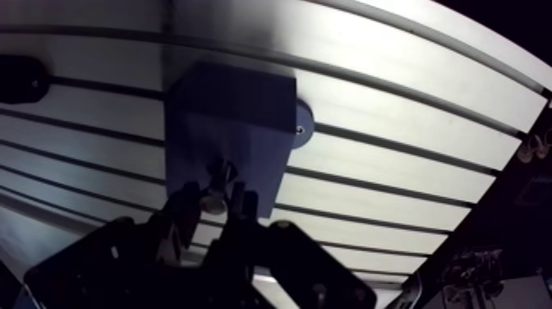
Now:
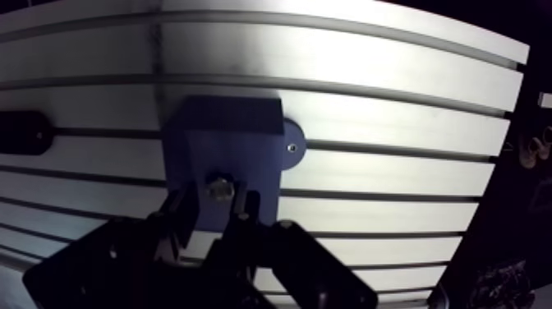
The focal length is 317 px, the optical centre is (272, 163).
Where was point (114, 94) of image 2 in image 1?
[118, 49]
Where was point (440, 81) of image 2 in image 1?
[464, 90]
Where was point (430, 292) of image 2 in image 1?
[406, 278]
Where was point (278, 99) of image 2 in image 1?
[293, 79]
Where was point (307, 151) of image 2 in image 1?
[314, 133]
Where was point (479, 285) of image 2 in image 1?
[453, 263]
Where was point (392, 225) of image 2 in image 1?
[384, 214]
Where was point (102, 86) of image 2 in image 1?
[105, 40]
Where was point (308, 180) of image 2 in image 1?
[311, 161]
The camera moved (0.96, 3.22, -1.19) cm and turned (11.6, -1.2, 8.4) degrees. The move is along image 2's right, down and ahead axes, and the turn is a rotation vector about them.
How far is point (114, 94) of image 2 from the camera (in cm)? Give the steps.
Same point in image 1: (118, 49)
Lens distortion: too large to triangulate
Depth by eye: about 23.9 cm
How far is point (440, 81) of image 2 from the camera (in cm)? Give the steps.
Same point in image 1: (464, 90)
Lens distortion: too large to triangulate
Depth by eye: about 23.2 cm
